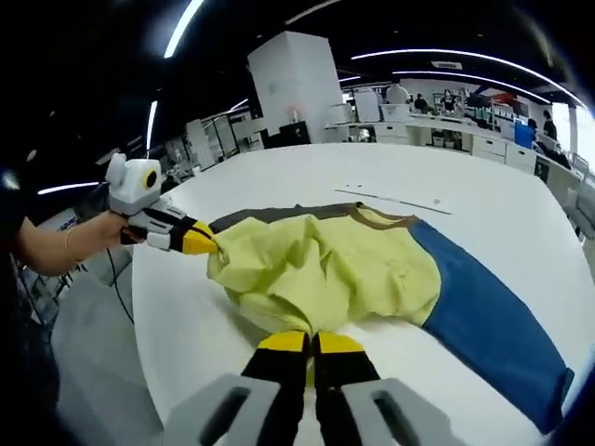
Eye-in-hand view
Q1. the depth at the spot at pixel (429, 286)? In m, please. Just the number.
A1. 0.192

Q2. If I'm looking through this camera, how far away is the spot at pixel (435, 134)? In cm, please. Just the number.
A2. 314.1

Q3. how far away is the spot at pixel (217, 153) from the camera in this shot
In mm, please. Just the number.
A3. 4977

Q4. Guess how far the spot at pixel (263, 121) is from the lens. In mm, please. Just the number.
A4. 2932

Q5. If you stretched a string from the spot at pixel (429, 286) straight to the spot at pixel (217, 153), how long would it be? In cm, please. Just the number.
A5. 610.5

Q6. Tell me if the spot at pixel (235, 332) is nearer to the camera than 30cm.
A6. yes

